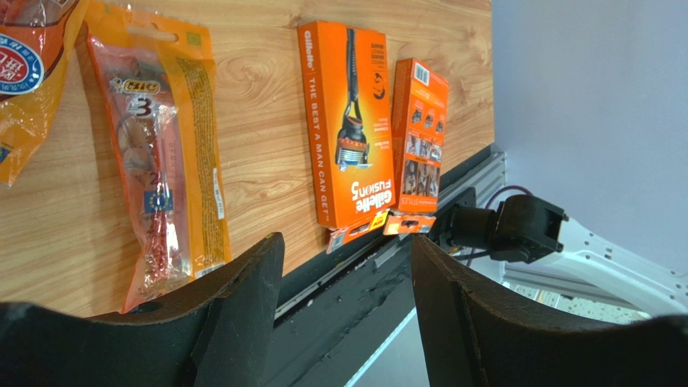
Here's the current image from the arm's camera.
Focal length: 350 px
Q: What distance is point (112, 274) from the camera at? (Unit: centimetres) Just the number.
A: 19.9
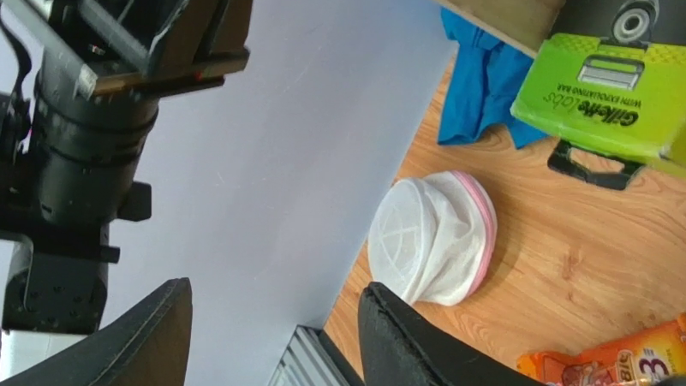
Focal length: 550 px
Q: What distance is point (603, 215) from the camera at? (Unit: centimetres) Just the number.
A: 57.2
